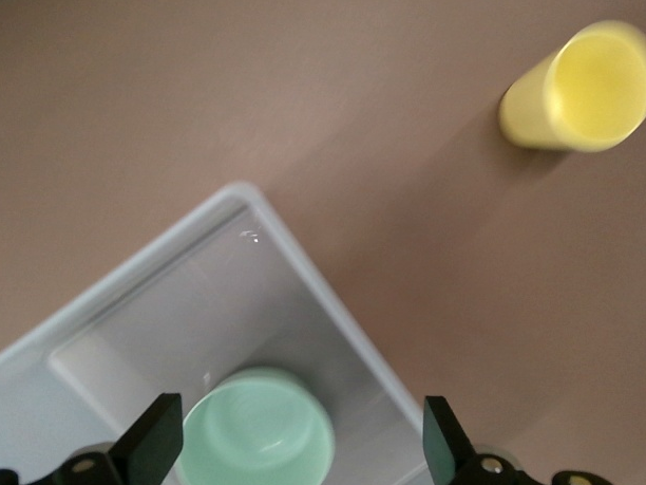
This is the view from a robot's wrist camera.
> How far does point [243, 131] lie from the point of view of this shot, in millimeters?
326 mm
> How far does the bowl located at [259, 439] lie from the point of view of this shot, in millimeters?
361 mm
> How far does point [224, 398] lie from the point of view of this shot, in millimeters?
353 mm
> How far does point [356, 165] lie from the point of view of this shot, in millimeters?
337 mm
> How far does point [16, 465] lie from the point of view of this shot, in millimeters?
346 mm
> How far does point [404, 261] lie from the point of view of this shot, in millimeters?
351 mm
